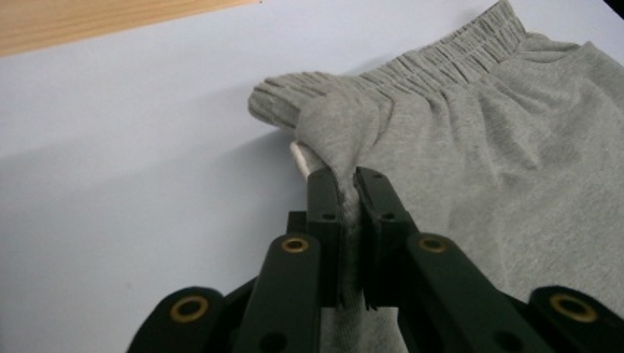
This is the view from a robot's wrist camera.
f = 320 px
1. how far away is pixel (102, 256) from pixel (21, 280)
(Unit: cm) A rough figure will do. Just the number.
3
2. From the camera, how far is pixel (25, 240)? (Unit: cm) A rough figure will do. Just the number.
15
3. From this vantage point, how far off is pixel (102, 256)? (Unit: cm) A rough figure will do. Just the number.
15
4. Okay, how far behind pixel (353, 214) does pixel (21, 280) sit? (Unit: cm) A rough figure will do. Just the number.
5
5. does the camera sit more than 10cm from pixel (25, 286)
yes
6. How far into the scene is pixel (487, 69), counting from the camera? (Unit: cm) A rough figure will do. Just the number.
25
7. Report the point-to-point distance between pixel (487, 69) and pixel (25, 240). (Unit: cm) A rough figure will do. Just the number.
32
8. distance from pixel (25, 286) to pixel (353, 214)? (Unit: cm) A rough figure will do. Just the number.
16
